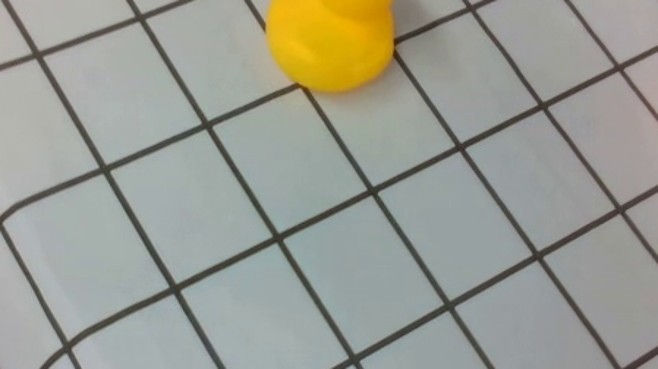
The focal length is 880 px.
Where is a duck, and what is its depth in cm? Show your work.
Location: (336, 13)
Opposite edges: (269, 4), (392, 15)
Span in the image = √((392 − 269)² + (15 − 4)²) = 123 px
Actual span ≈ 4.5 cm
Distance = focal length × actual span ÷ span in the image = 880 × 4.5 ÷ 123 = 32.2 cm
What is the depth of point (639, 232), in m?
0.311
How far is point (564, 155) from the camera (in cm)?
31.9
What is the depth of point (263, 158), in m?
0.307
